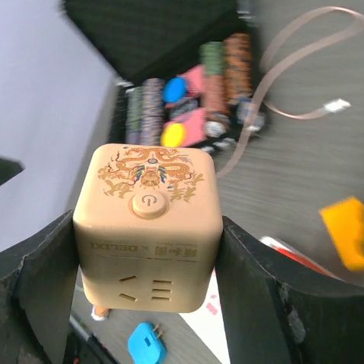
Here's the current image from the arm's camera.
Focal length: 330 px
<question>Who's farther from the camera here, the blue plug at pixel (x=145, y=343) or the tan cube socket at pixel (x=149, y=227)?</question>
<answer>The blue plug.</answer>
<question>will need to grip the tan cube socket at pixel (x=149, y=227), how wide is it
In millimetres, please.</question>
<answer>Approximately 54mm.</answer>
